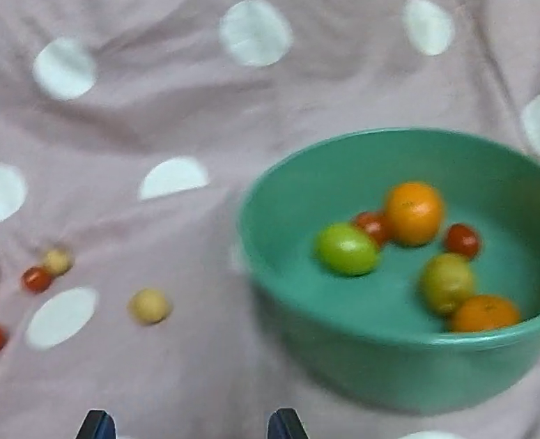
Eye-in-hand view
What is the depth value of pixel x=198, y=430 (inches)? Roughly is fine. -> 7 inches
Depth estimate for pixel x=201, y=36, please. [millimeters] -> 405 millimeters
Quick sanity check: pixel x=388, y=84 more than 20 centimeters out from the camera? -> yes
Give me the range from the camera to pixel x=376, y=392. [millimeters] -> 184 millimeters
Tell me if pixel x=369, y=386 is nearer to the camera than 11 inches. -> yes
